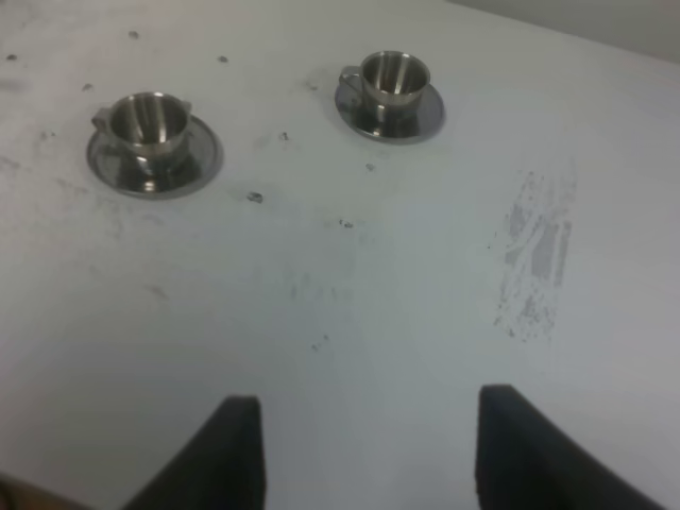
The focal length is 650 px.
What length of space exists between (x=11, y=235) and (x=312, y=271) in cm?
20.1

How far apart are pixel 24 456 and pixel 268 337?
0.146 metres

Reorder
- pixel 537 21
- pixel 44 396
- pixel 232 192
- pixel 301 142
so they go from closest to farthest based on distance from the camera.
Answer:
1. pixel 44 396
2. pixel 232 192
3. pixel 301 142
4. pixel 537 21

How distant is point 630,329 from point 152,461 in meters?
0.400

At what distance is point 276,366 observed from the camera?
0.394 m

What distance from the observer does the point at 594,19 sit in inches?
26.12

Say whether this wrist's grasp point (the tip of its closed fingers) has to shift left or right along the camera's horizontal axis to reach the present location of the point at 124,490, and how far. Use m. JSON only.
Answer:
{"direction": "left", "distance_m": 0.035}

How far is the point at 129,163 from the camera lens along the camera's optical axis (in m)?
0.466

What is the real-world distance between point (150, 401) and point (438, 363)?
174 mm

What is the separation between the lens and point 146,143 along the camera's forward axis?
478 millimetres

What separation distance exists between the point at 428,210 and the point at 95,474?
1.366 feet

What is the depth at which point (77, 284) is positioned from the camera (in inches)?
16.33

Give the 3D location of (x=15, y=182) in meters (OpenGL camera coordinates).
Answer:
(-0.231, 0.052, -0.463)

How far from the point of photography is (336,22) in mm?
635

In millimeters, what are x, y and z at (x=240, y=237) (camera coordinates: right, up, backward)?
(-71, 13, -454)

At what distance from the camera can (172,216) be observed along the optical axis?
1.505 feet

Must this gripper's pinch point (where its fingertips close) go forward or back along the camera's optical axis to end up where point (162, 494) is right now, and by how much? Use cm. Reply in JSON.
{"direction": "back", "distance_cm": 2.2}

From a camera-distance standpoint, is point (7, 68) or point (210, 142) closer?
point (210, 142)

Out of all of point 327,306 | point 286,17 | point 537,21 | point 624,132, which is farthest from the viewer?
point 537,21

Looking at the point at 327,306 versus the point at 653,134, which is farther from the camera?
the point at 653,134

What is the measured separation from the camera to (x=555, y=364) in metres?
0.417

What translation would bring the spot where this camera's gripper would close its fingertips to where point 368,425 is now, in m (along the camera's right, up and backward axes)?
(0.012, -0.069, -0.257)

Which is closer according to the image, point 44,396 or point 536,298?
point 44,396

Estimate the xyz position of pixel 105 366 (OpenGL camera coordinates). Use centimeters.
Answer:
(-13.9, -6.4, -38.2)

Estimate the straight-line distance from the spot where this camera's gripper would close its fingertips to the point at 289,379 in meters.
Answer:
0.275

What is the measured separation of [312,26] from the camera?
0.628 m

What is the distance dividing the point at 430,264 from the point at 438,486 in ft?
0.511
